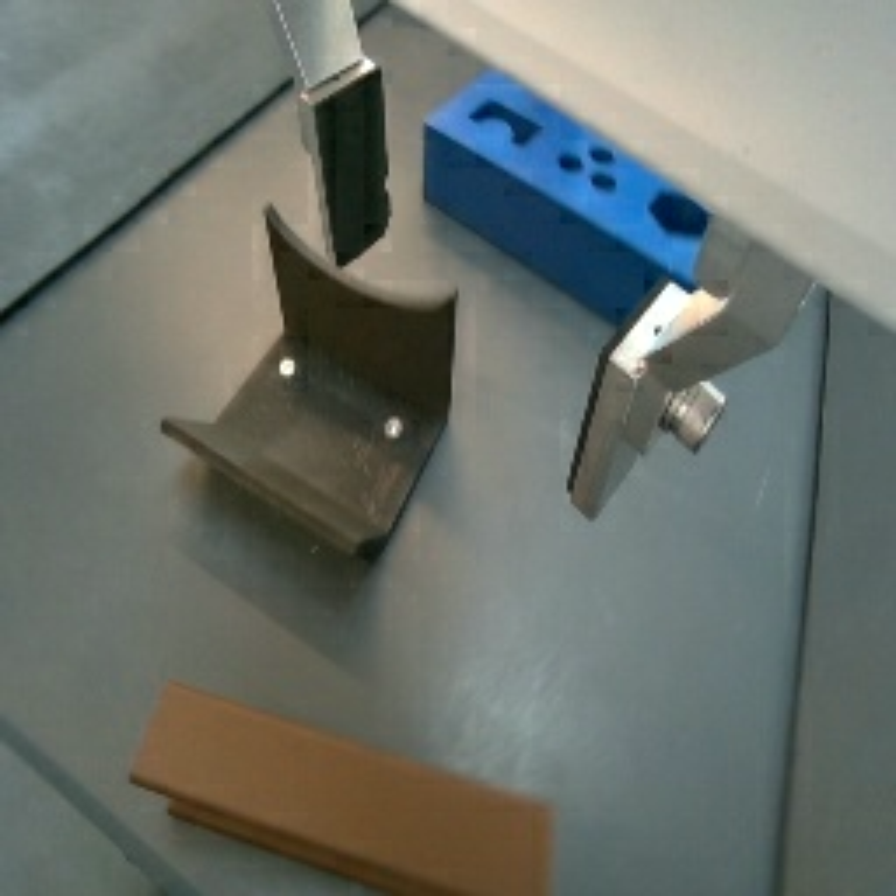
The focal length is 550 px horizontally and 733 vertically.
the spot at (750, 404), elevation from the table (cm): 0.0
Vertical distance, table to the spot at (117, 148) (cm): 2.8
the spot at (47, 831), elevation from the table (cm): 1.7
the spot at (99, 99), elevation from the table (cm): 4.7
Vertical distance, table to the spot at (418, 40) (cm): 0.0
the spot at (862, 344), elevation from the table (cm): 2.0
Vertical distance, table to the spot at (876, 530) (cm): 2.9
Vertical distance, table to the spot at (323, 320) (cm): 2.8
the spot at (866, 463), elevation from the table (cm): 2.4
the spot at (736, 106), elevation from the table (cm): 22.6
